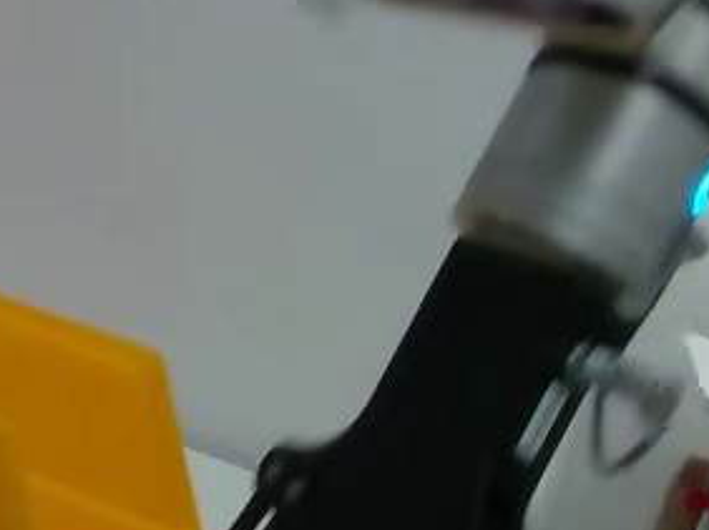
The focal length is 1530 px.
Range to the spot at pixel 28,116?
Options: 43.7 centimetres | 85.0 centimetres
85.0 centimetres
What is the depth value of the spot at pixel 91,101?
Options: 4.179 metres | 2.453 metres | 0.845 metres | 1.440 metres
0.845 metres
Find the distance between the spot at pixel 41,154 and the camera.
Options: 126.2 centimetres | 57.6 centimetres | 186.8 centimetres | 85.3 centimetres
85.3 centimetres
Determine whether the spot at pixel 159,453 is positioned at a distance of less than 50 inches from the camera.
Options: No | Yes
Yes
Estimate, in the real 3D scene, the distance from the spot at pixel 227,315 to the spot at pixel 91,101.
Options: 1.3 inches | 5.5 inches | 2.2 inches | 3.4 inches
5.5 inches
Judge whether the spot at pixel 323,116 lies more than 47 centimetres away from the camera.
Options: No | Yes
Yes
